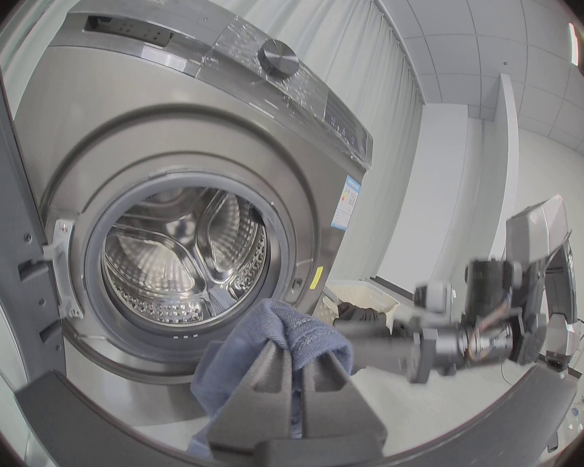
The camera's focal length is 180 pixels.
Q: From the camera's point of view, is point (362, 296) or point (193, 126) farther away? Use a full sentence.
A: Of point (193, 126) and point (362, 296), the more distant from the viewpoint is point (362, 296).
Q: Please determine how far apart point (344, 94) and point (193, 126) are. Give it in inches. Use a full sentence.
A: Measured point to point, point (344, 94) and point (193, 126) are 47.4 in apart.
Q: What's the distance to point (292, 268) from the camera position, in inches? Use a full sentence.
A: Point (292, 268) sits 13.4 in from the camera.
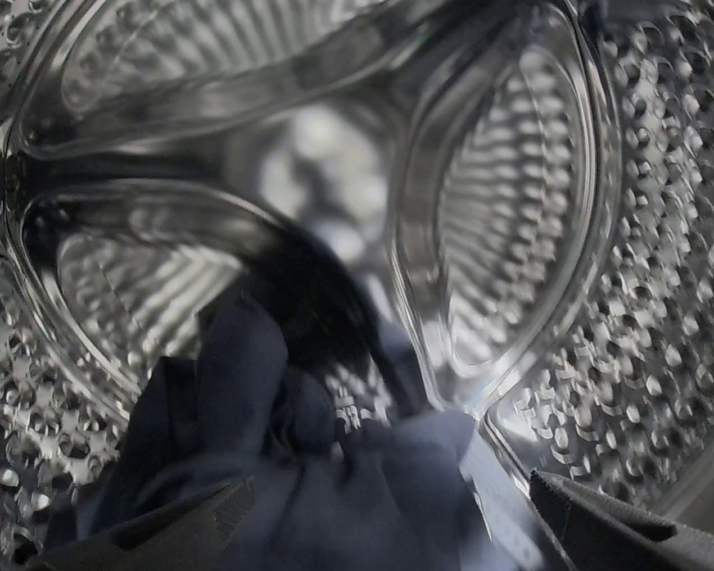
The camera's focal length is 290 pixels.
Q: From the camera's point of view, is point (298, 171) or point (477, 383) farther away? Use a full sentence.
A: Of point (477, 383) and point (298, 171), the more distant from the viewpoint is point (477, 383).
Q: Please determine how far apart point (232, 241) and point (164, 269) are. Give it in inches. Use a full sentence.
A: Measured point to point, point (232, 241) and point (164, 269) are 2.2 in apart.
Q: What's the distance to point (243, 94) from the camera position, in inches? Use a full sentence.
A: Point (243, 94) sits 5.8 in from the camera.
